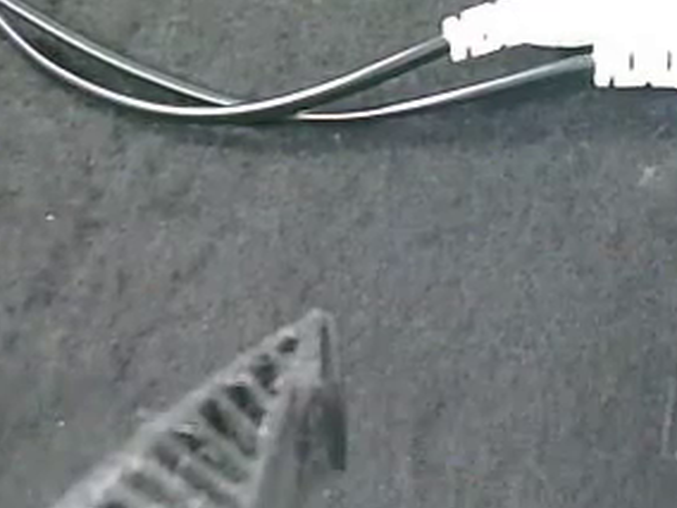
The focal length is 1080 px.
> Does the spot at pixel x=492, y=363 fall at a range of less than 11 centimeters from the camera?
nope
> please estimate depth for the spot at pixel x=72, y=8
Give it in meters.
0.237 meters
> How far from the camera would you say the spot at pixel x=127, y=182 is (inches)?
8.6 inches
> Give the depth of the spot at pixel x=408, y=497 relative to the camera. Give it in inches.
7.5 inches
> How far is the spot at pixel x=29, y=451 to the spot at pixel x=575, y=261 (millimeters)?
105 millimeters
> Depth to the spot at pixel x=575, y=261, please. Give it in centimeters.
20.1 centimeters
